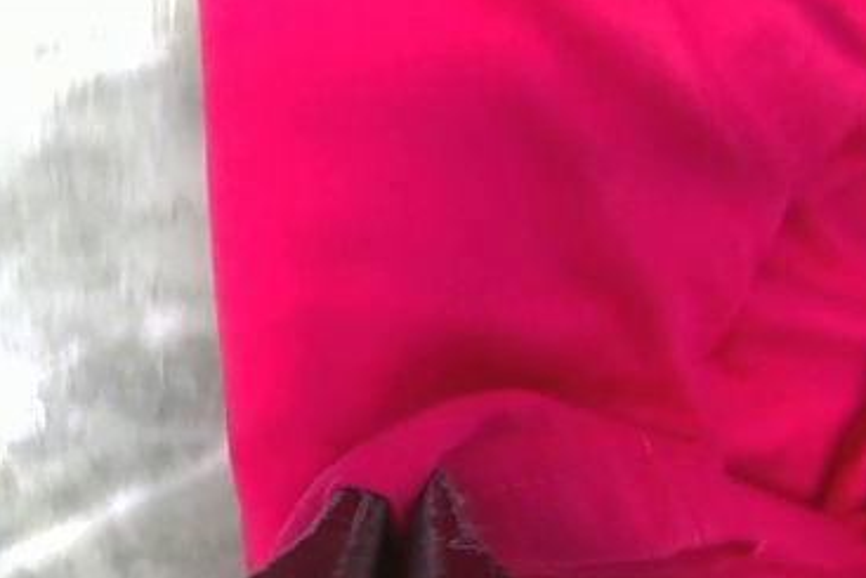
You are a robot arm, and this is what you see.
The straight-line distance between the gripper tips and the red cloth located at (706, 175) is 7.3 cm.
